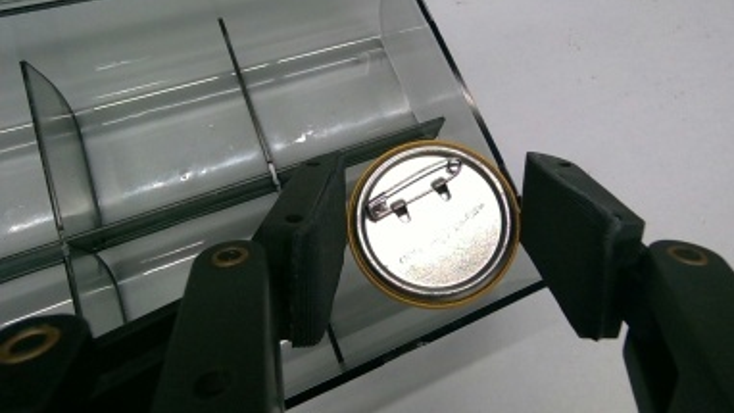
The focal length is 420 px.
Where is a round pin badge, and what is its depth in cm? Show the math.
Location: (433, 225)
Endpoints: (348, 223), (517, 223)
Size in the image = 517 − 348 = 169 px
Actual size ≈ 4.0 cm
Depth = focal length × actual size ÷ size in the image = 420 × 4.0 ÷ 169 = 9.9 cm
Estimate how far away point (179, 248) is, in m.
0.137
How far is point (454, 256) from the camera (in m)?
0.095
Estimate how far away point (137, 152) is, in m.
0.144
